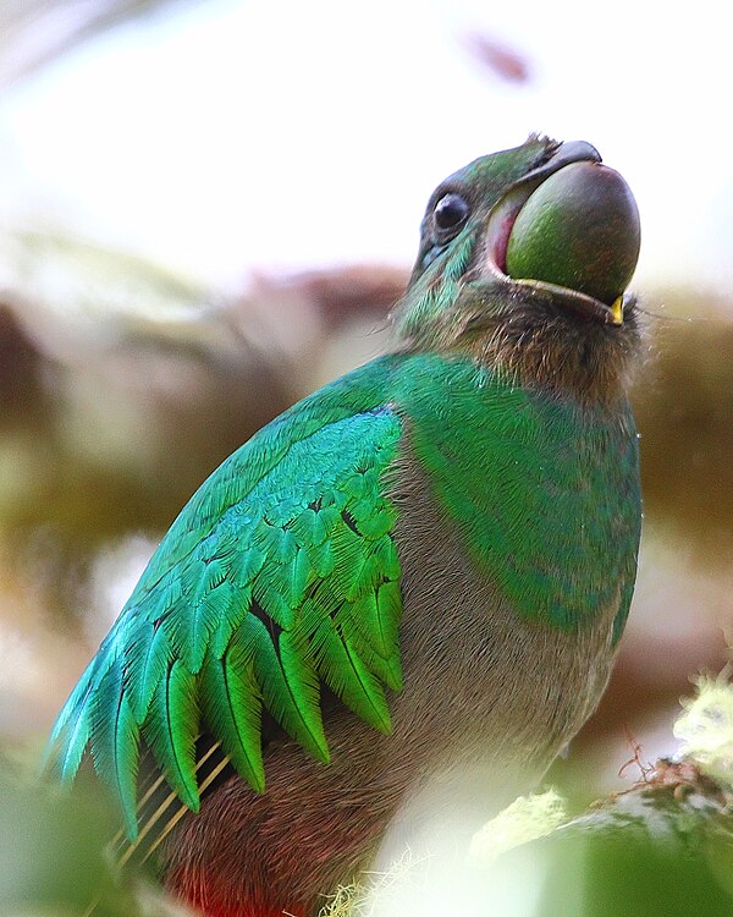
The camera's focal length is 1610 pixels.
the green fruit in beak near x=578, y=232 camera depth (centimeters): 38.5
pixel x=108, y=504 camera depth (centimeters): 54.4
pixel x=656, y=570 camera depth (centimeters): 54.1
